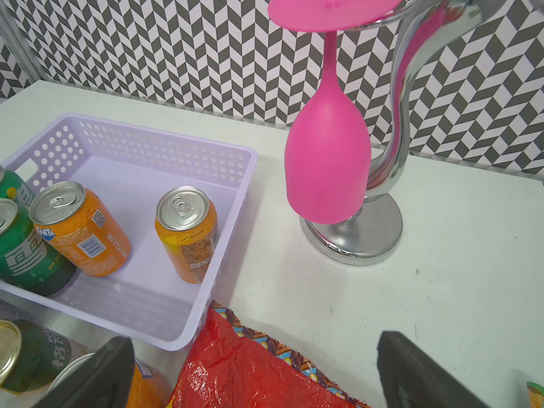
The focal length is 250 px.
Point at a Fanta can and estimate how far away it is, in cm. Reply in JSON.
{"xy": [80, 231], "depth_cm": 26.7}
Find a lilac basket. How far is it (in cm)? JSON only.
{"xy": [156, 136], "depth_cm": 38.4}
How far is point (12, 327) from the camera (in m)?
0.193
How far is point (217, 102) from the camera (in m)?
0.548
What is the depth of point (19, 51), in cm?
61.5
